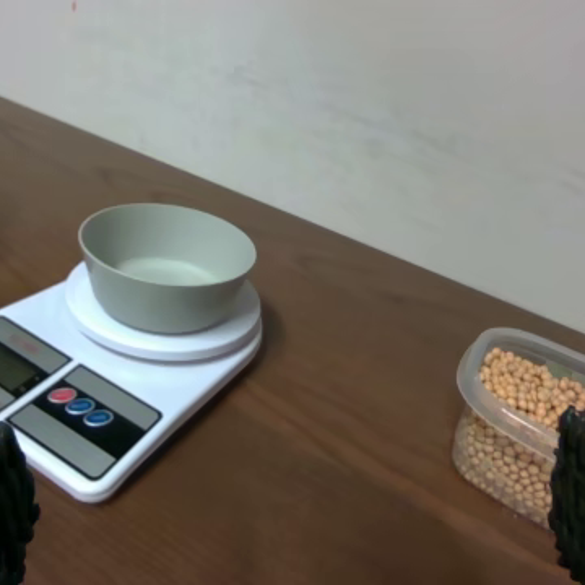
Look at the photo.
To reach the scale at x=96, y=384 from the image centre, should the gripper move away from or towards the image's right edge? -> away from
Does hugging the left side of the frame give more or less clearance from the bowl at x=168, y=257 than hugging the right side? -> less
